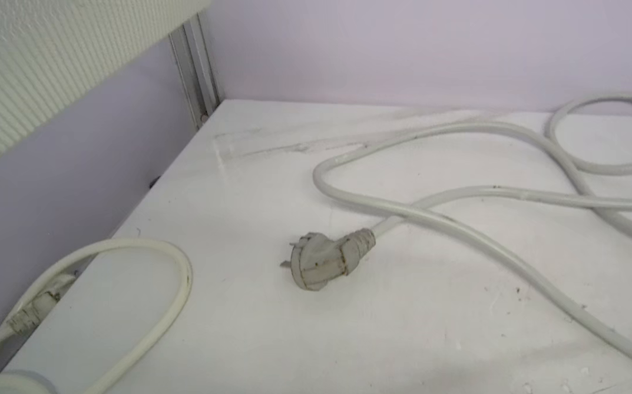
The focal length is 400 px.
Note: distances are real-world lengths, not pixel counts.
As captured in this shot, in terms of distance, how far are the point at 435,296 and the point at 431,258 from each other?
0.03 meters

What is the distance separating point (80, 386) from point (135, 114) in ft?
0.86

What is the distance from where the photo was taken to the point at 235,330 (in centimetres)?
24.0

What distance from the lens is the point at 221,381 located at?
216mm

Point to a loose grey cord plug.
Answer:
(327, 259)

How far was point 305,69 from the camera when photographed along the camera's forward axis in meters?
0.48

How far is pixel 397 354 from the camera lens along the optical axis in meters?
0.22

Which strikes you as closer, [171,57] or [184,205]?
[184,205]

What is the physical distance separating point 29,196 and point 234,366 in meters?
0.21

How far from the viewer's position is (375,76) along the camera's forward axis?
1.505 ft

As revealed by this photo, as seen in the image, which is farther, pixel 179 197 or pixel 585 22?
pixel 585 22

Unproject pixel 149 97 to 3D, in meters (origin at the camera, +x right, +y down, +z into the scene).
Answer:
(-0.172, -0.094, 0.429)

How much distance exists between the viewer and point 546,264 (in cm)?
25.3

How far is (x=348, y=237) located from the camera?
0.25 metres

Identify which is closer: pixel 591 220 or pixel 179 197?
pixel 591 220

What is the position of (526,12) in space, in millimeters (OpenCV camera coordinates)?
(203, -164, 390)

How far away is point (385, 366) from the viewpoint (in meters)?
0.21

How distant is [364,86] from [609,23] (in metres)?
0.24
